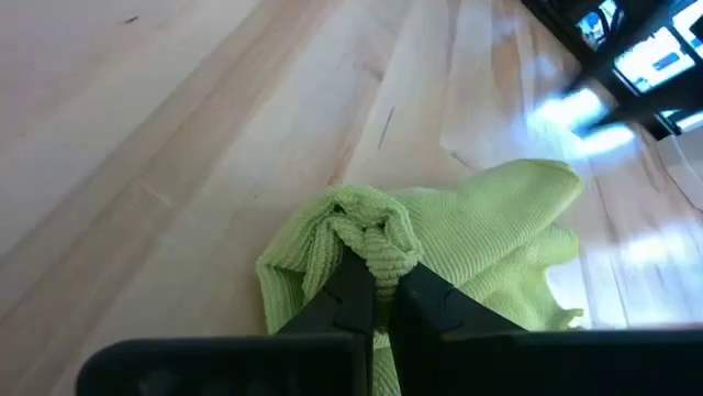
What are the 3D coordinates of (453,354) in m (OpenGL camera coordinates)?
(0.016, -0.024, -0.055)

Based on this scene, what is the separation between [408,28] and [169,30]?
0.15 meters

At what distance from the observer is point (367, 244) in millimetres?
99

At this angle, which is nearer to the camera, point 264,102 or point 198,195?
point 198,195

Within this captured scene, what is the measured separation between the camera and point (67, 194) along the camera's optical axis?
8.6 cm

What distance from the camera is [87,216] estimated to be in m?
0.09

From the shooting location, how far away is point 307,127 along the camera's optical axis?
13.9 centimetres

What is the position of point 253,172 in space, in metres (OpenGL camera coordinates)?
(-0.031, 0.008, -0.117)

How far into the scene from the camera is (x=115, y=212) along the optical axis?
0.295 ft

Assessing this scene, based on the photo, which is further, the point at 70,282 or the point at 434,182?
the point at 434,182

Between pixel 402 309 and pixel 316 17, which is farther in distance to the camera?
pixel 316 17

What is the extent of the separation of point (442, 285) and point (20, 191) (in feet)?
0.32

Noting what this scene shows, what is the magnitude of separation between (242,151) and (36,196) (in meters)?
0.05

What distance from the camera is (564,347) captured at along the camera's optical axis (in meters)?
0.04

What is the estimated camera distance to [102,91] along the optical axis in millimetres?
100

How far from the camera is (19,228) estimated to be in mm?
79
